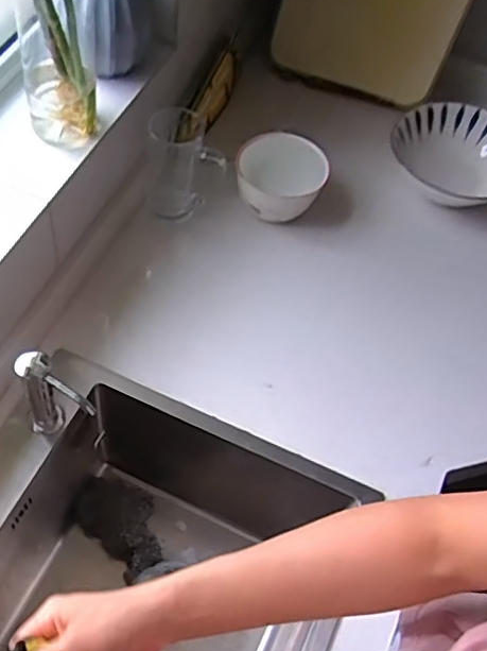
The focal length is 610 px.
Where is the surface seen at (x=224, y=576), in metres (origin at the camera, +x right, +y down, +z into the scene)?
(-0.013, 0.185, 0.426)

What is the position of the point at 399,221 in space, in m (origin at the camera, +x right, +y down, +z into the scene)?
(0.213, -0.129, 0.996)

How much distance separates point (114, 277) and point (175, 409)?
0.359 m

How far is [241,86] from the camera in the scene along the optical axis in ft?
3.696

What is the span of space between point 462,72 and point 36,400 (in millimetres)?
877

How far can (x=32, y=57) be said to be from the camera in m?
0.775

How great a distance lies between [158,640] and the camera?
1.346ft

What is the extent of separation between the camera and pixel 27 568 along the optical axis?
0.722 metres

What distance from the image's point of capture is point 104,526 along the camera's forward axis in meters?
0.787

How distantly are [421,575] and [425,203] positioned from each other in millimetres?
665

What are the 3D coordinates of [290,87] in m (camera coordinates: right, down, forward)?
(0.061, -0.363, 1.160)

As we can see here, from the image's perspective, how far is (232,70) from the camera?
1.100 meters

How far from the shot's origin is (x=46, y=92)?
784 mm

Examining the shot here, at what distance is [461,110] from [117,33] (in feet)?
1.690

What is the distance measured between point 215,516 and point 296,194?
0.458 m

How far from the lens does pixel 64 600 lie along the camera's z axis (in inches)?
16.47

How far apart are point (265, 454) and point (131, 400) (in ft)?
0.589

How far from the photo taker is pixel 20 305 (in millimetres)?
744
